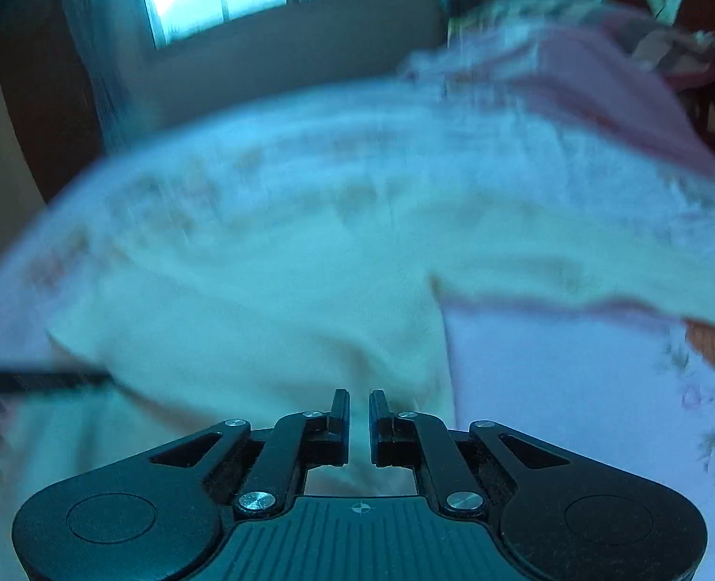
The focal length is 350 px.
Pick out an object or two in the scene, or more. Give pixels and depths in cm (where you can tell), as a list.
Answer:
- sweater [266,309]: 24.7 cm
- window [210,11]

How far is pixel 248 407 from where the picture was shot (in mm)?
187

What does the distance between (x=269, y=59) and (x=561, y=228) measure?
1.771 meters

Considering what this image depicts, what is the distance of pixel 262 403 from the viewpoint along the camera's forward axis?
18.9 centimetres

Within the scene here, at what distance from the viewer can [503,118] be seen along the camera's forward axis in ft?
1.702

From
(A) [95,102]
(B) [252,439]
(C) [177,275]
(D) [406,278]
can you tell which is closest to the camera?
(B) [252,439]

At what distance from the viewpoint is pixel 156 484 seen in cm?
5.2

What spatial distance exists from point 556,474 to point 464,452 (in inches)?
1.05

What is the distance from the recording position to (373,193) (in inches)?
13.91

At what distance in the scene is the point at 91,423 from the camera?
0.187 m

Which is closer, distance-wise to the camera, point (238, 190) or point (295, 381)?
point (295, 381)

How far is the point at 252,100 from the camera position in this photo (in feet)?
5.267

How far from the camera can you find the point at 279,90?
158.4cm

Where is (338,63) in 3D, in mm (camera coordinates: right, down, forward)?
(-96, -1151, 1520)

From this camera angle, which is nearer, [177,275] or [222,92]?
[177,275]

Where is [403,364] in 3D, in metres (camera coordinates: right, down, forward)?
(0.026, 0.041, 0.195)

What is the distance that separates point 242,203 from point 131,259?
0.487ft

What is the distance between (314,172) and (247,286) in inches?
8.37
